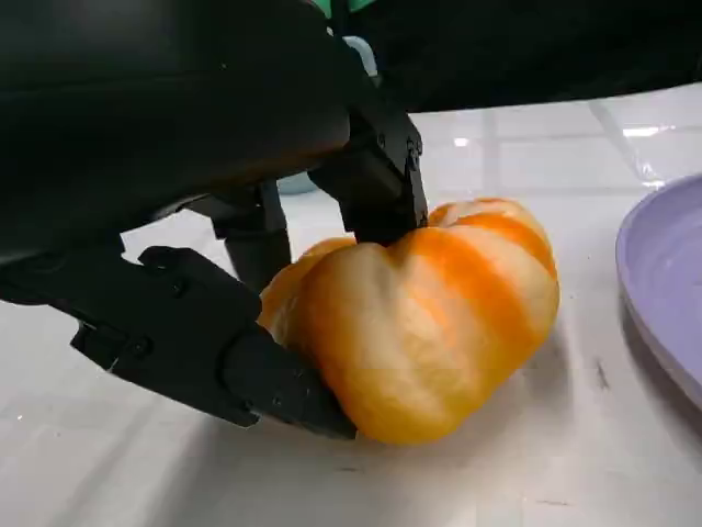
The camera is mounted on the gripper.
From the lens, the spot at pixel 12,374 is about 19.4 cm away.
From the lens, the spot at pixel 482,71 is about 54.0 cm away.
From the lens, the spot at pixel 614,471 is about 12.2 cm away.
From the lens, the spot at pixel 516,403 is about 14.5 cm away.
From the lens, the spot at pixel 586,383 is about 14.7 cm away.
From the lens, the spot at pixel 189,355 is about 8.4 cm away.
